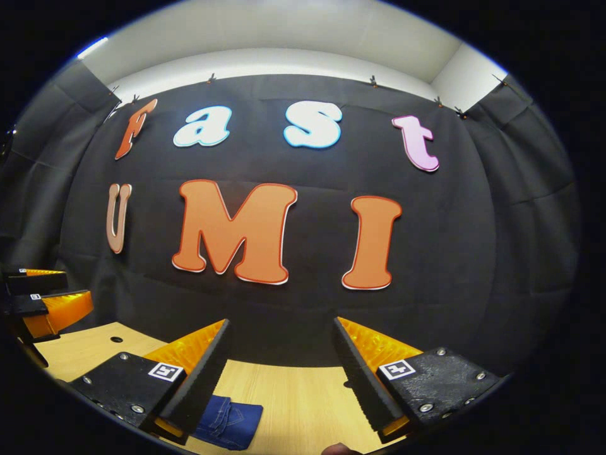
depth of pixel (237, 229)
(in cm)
53.4 cm
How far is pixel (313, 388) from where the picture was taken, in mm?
441 mm
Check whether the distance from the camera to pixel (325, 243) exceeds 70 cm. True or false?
False
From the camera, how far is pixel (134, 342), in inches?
19.1 in
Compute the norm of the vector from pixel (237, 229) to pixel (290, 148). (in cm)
29.7 cm
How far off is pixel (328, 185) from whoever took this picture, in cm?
54.3 cm
